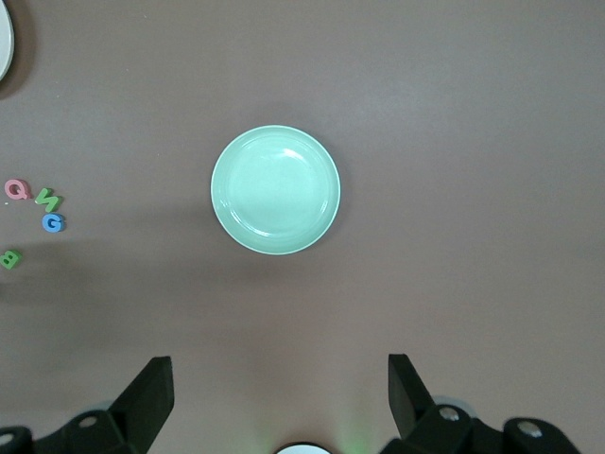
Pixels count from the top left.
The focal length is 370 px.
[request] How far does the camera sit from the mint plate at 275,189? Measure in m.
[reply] 0.581 meters from the camera.
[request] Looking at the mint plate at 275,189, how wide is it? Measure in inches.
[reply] Close to 7.8 inches.
